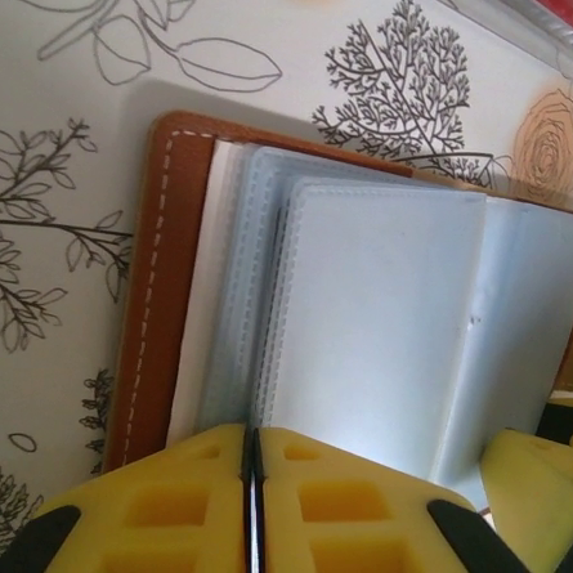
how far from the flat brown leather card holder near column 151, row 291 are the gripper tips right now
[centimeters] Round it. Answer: 4
